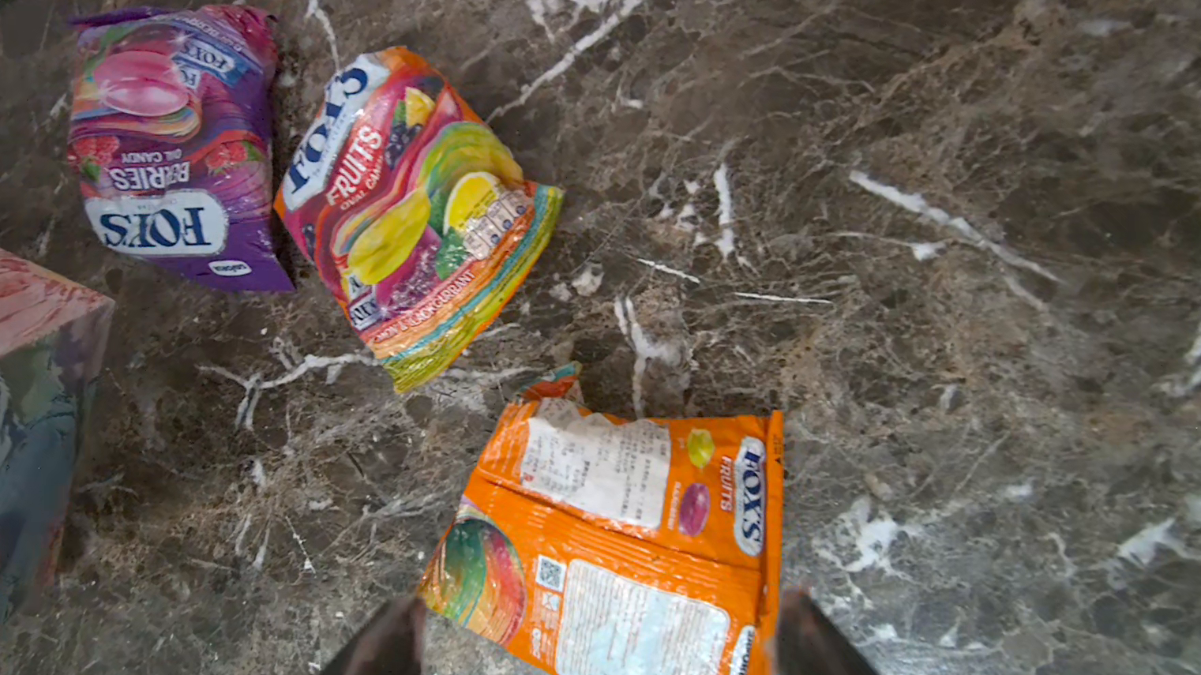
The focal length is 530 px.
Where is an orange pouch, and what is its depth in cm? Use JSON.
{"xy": [609, 549], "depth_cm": 20.0}
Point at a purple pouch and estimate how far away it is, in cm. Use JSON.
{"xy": [167, 154], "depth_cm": 29.5}
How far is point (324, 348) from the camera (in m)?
0.30
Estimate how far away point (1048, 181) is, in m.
0.21
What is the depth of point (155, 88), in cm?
28.6
